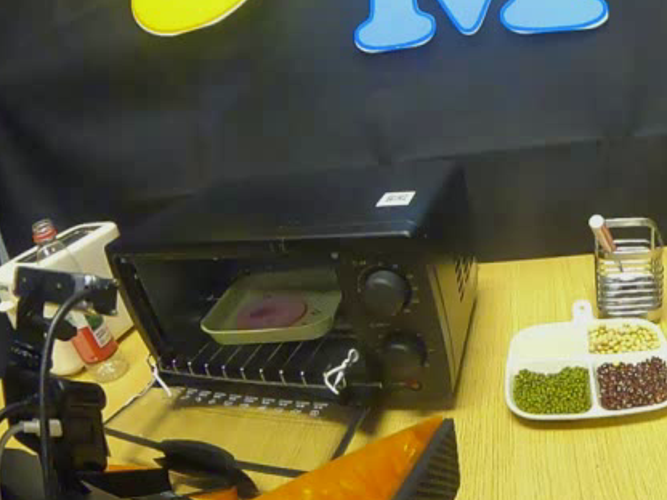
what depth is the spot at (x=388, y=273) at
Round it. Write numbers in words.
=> thirty-eight centimetres
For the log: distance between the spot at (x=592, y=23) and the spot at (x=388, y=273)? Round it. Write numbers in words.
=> forty-three centimetres
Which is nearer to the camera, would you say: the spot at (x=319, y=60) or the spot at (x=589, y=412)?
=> the spot at (x=589, y=412)
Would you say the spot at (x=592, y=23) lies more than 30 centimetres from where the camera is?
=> yes
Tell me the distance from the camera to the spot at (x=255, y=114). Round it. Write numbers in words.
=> seventy centimetres
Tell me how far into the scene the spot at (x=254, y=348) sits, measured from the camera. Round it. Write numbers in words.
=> fifty-one centimetres
